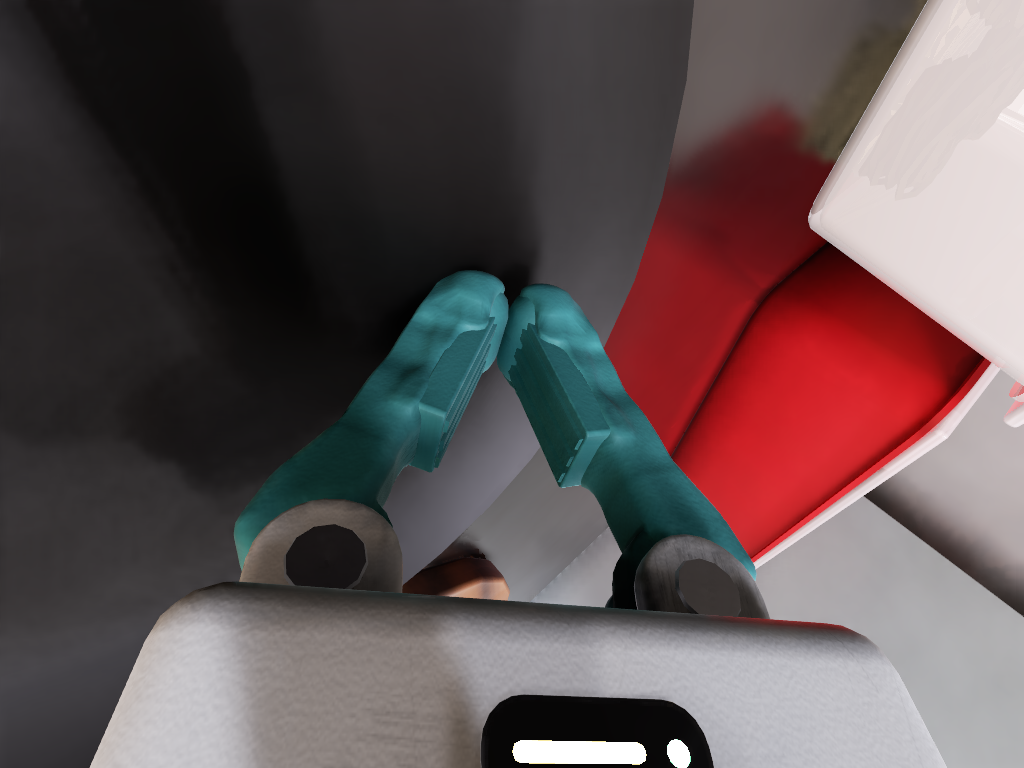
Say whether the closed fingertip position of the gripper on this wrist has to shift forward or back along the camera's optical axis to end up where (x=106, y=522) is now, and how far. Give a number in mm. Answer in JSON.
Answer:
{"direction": "back", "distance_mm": 32}

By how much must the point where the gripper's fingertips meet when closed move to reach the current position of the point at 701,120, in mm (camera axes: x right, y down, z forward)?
(62, -67, 46)

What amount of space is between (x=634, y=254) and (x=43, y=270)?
0.109m

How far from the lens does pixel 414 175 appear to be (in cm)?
8.8

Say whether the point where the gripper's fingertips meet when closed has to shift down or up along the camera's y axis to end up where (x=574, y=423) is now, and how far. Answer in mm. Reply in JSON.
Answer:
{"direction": "down", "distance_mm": 23}

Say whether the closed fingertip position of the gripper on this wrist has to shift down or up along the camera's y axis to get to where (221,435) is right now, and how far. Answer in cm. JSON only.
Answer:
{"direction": "down", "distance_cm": 2.5}

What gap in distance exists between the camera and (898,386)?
0.347 metres

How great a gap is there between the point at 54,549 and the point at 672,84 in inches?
5.13

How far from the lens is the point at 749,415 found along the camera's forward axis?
466 mm

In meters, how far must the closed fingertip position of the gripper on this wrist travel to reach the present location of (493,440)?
0.054

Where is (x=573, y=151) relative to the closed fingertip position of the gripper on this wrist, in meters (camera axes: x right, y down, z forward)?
(0.015, -0.031, -0.015)

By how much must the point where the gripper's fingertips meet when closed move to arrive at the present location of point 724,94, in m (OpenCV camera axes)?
(0.069, -0.075, 0.045)

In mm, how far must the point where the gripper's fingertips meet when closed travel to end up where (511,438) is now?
54

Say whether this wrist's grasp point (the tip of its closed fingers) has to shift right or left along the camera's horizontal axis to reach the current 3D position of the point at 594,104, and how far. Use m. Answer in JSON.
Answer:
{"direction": "right", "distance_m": 0.018}

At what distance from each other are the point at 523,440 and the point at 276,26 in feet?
0.409

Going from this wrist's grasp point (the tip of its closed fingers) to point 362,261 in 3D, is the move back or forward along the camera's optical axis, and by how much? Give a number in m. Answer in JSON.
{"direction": "back", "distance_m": 0.030}

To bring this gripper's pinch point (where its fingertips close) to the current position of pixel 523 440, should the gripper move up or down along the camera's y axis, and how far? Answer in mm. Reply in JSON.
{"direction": "down", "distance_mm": 33}

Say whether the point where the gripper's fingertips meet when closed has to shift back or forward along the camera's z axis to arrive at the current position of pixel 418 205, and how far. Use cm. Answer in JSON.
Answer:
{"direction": "back", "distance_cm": 2.9}

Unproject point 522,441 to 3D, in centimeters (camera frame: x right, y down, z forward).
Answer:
(0.3, 1.8, 16.7)

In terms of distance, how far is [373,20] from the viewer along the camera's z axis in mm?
68
